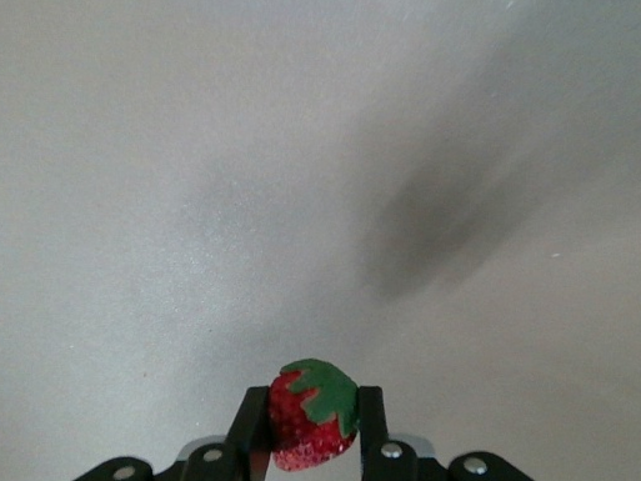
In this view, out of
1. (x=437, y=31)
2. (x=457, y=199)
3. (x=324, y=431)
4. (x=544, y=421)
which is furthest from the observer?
(x=544, y=421)

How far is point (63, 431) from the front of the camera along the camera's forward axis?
10.71 inches

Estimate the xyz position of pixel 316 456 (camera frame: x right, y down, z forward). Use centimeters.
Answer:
(-0.1, 6.5, 14.5)

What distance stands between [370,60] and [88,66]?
0.369 feet

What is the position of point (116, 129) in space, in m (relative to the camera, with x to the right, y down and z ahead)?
(-0.084, -0.046, 0.203)

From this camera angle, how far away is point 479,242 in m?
0.199

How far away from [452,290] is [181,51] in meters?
0.148

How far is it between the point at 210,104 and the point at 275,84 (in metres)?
0.028

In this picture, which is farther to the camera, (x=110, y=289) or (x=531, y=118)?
(x=110, y=289)

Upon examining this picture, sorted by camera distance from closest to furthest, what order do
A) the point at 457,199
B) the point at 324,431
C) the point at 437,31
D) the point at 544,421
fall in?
the point at 324,431 → the point at 437,31 → the point at 457,199 → the point at 544,421

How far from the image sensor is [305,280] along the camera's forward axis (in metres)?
0.217

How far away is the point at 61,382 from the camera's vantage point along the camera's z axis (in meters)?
0.259

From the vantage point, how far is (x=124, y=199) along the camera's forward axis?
0.214 m

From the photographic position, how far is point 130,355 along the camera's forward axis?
9.63 inches

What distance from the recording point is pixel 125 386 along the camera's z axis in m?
0.253

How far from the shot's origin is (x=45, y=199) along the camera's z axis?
22.0 centimetres

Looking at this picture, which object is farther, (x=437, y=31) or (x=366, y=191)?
(x=366, y=191)

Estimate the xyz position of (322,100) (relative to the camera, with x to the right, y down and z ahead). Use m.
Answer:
(0.001, -0.055, 0.189)

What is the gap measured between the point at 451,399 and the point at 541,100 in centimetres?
14.1

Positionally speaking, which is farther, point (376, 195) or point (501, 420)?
point (501, 420)

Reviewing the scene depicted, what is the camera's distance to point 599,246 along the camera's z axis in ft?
0.631

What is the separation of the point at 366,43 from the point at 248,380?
164mm
